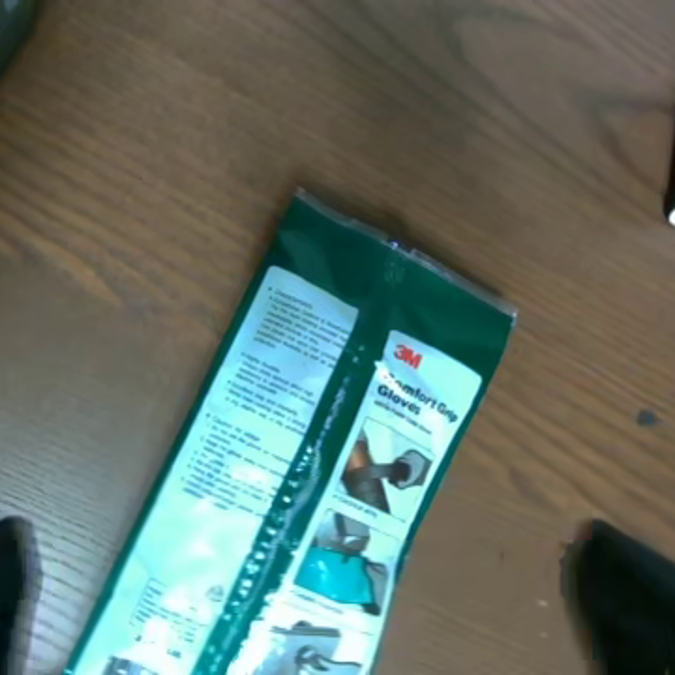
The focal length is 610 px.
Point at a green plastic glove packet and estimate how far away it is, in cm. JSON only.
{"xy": [257, 570], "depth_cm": 28.3}
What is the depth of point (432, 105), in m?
0.372
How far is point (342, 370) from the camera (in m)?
0.299
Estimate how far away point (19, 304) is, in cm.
32.0
